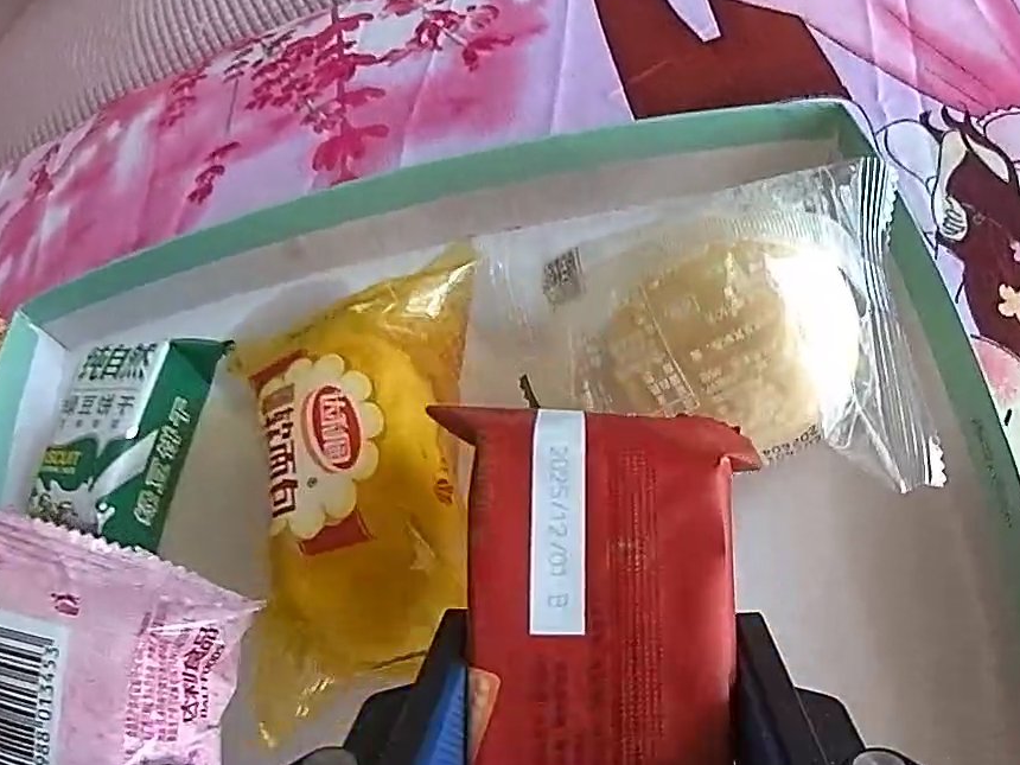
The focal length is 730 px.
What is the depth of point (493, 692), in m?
0.101
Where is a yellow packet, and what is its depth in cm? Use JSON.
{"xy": [367, 530], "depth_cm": 13.1}
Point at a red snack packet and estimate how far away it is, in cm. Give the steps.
Location: (597, 520)
Opposite edges: (470, 620), (733, 626)
Apparent span = √((733 - 470)² + (626 - 620)²) = 263 px
True span ≈ 3.9 cm
Distance from the camera = focal length · true span / apparent span = 730 · 3.9 / 263 = 10.8 cm
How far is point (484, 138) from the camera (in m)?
0.235
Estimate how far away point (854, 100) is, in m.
0.228
